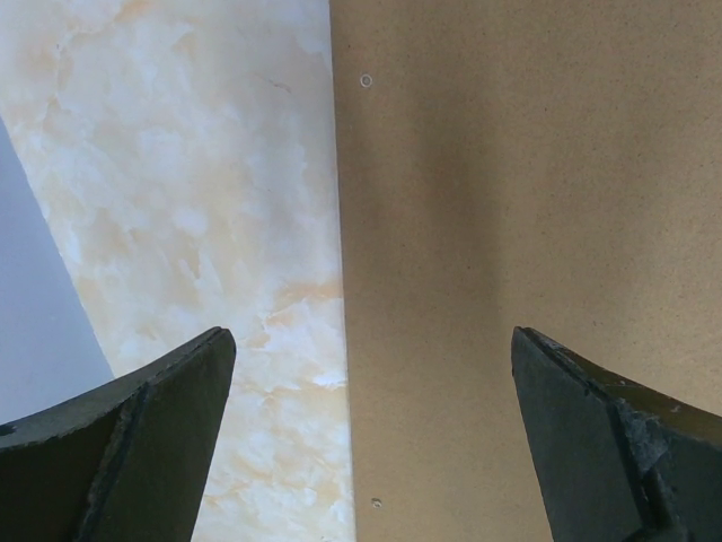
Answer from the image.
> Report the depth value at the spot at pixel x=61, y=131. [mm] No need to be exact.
That's 223 millimeters.
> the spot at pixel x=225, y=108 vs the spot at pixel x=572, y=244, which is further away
I think the spot at pixel x=225, y=108.
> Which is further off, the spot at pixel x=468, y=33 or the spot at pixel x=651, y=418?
The spot at pixel x=468, y=33.
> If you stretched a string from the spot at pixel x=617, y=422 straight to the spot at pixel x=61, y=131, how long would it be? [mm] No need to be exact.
Roughly 246 millimeters.
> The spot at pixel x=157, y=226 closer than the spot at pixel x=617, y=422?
Nope
